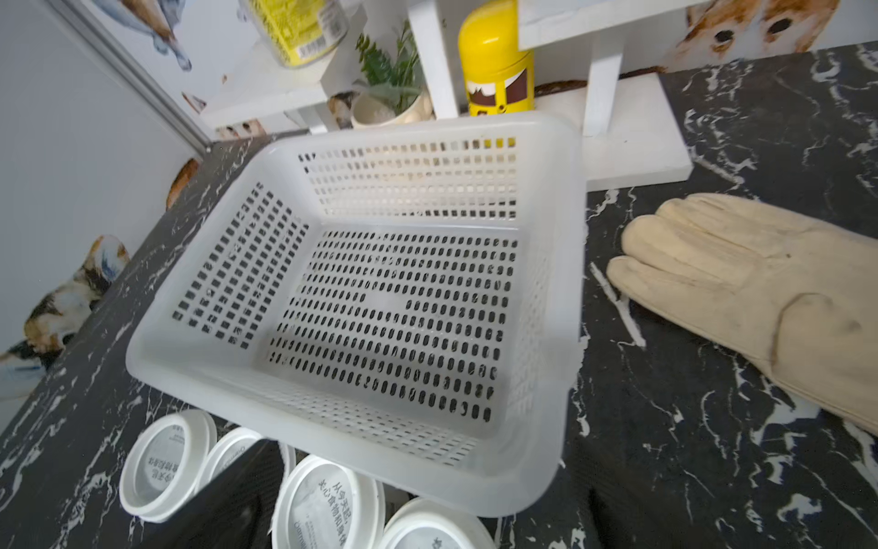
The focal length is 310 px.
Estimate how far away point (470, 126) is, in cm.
27.2
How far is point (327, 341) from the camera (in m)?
0.326
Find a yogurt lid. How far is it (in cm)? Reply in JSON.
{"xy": [166, 458], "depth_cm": 24.7}
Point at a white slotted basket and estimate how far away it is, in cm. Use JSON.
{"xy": [361, 317], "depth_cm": 33.0}
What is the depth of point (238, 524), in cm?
7.2
